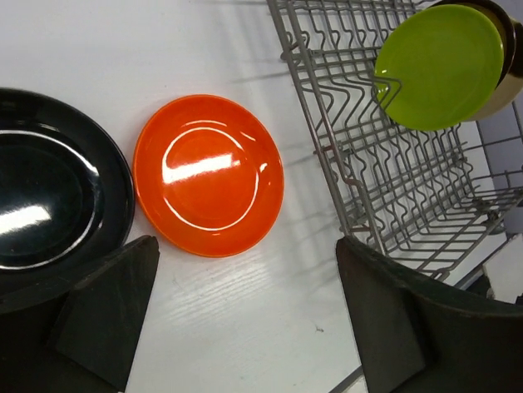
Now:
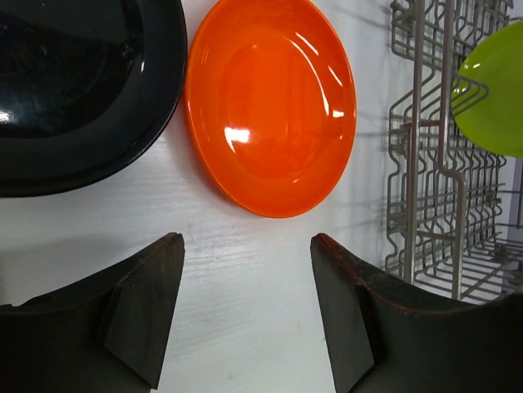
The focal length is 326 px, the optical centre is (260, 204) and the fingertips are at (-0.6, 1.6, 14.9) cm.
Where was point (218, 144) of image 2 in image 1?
[173, 220]
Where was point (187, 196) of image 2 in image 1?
[165, 260]
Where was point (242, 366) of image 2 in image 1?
[249, 367]
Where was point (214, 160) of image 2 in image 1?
[173, 233]
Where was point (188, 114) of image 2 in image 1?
[143, 208]
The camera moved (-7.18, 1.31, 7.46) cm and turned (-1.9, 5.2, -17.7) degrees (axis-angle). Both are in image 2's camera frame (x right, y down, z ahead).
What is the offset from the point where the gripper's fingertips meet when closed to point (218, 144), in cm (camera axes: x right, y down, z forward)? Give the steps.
In image 1: (173, 220)
Lens distortion: small
Without the rotation = (173, 220) rotated by (1.9, -5.2, 17.7) degrees = (142, 177)
Disparity in x = 142 − 218 = -76 px
Pixels from centre = 142 − 260 = -118 px
Depth = (focal length × move right − pixels from centre × move ahead) ÷ disparity = (326 × (-7.18) − (-118) × 7.46) ÷ (-76) = (-2340.68 − (-880.28)) ÷ (-76) = -1460.4 ÷ (-76) = 19.2 cm
Right of the camera = (x − centre x) × depth ÷ focal length = (218 − 260) × 19.2 ÷ 326 = -2.5 cm
Down from the camera = (y − centre y) × depth ÷ focal length = (144 − 204) × 19.2 ÷ 326 = -3.5 cm
From the fingertips = (right, down, depth) − fingertips = (-2.5, -3.5, 19.2) − (-0.6, 1.6, 14.9) = (-1.9, -5.1, 4.3) cm
Between the fingers? no
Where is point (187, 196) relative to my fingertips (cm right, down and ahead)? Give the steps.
In image 1: (165, 260)
Lens distortion: small
Without the rotation = (165, 260) rotated by (1.9, -5.2, 17.7) degrees = (121, 214)
Disparity in x = 121 − 187 = -66 px
Pixels from centre = 121 − 260 = -139 px
Depth = (focal length × move right − pixels from centre × move ahead) ÷ disparity = (326 × (-7.18) − (-139) × 7.46) ÷ (-66) = (-2340.68 − (-1036.94)) ÷ (-66) = -1303.74 ÷ (-66) = 19.8 cm
Right of the camera = (x − centre x) × depth ÷ focal length = (187 − 260) × 19.8 ÷ 326 = -4.4 cm
Down from the camera = (y − centre y) × depth ÷ focal length = (196 − 204) × 19.8 ÷ 326 = -0.5 cm
From the fingertips = (right, down, depth) − fingertips = (-4.4, -0.5, 19.8) − (-0.6, 1.6, 14.9) = (-3.8, -2.1, 4.9) cm
Between the fingers? no
